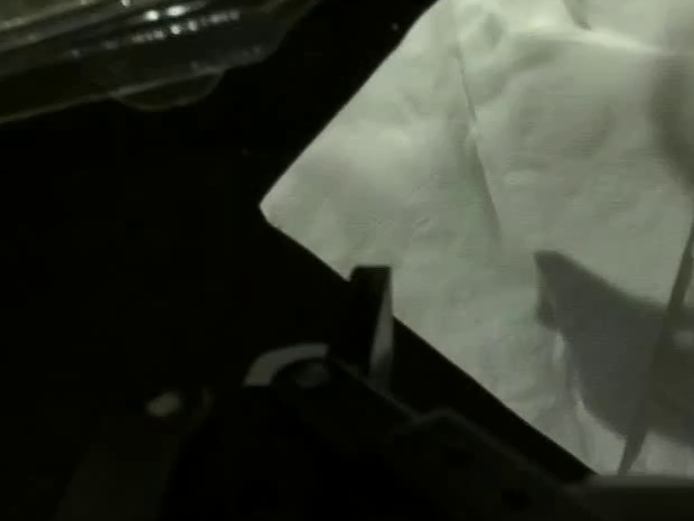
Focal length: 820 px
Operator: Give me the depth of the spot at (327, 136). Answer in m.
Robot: Looks like 0.203 meters.
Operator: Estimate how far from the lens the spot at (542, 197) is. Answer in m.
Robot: I'd estimate 0.199 meters.
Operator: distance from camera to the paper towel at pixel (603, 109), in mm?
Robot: That's 182 millimeters.
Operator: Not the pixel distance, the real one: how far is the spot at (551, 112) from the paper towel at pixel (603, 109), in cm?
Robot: I get 1.2 centimeters.
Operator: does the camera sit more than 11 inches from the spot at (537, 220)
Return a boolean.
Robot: false
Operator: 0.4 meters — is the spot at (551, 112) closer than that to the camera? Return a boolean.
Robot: true
